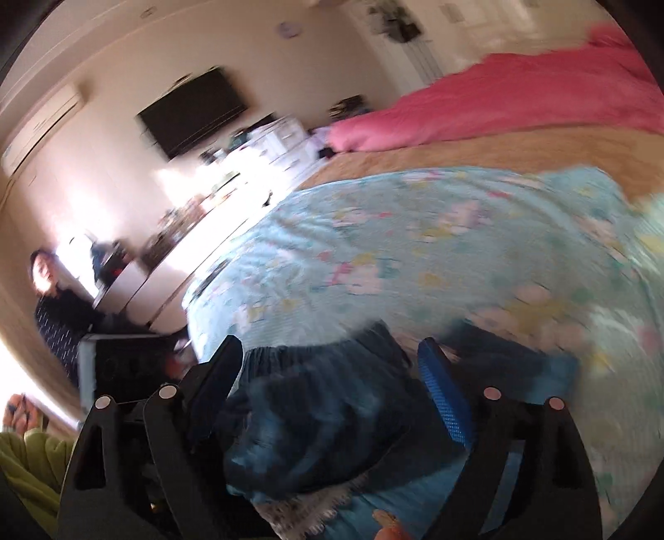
Distance from the dark flat screen at (191, 112) to the bedspread at (415, 249)?

about 195.0 centimetres

How far is the rumpled pink cover at (498, 100) located from the tan blanket at (477, 154)?

about 20.3 centimetres

Please report the distance between the lens and the bedspread at (415, 249).

about 33.0 centimetres

